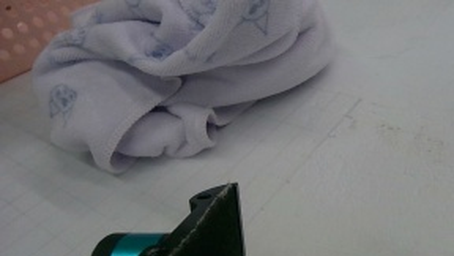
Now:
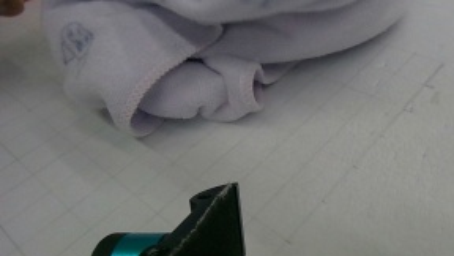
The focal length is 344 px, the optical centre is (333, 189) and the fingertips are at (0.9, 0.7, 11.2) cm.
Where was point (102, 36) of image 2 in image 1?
[84, 94]
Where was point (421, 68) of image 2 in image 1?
[343, 104]
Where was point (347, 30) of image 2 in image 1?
[280, 76]
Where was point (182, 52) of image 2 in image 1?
[150, 102]
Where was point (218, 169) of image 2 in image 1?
[180, 194]
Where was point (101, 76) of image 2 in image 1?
[85, 124]
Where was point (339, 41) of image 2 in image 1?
[275, 85]
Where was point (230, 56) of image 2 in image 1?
[188, 103]
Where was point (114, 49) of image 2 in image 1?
[95, 103]
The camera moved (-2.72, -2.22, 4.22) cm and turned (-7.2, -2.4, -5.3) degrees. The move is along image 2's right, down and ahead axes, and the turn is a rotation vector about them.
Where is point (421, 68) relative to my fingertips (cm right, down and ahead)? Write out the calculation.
Same point in image 1: (343, 104)
Lens distortion: small
Corrected for the turn = (343, 104) rotated by (7.2, 2.4, 5.3) degrees = (368, 58)
Shift in x = 368 - 421 = -53 px
Pixels from centre = 368 - 333 = 35 px
Depth = (focal length * move right - pixels from centre * move ahead) / shift = (344 * (-2.72) - 35 * 4.22) / (-53) = (-935.68 - 147.7) / (-53) = -1083.38 / (-53) = 20.4 cm
Right of the camera = (x - centre x) * depth / focal length = (421 - 333) * 20.4 / 344 = 5.2 cm
Down from the camera = (y - centre y) * depth / focal length = (68 - 189) * 20.4 / 344 = -7.2 cm
Offset = (right, down, depth) - fingertips = (5.2, -7.2, 20.4) - (0.9, 0.7, 11.2) = (4.3, -7.9, 9.2) cm
Would the fingertips close on that exact spot? no
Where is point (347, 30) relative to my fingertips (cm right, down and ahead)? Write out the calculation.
Same point in image 1: (280, 76)
Lens distortion: small
Corrected for the turn = (280, 76) rotated by (7.2, 2.4, 5.3) degrees = (305, 22)
Shift in x = 305 - 347 = -42 px
Pixels from centre = 305 - 333 = -28 px
Depth = (focal length * move right - pixels from centre * move ahead) / shift = (344 * (-2.72) - (-28) * 4.22) / (-42) = (-935.68 - (-118.16)) / (-42) = -817.52 / (-42) = 19.5 cm
Right of the camera = (x - centre x) * depth / focal length = (347 - 333) * 19.5 / 344 = 0.8 cm
Down from the camera = (y - centre y) * depth / focal length = (30 - 189) * 19.5 / 344 = -9.0 cm
Offset = (right, down, depth) - fingertips = (0.8, -9.0, 19.5) - (0.9, 0.7, 11.2) = (-0.1, -9.7, 8.3) cm
Would the fingertips close on that exact spot? no
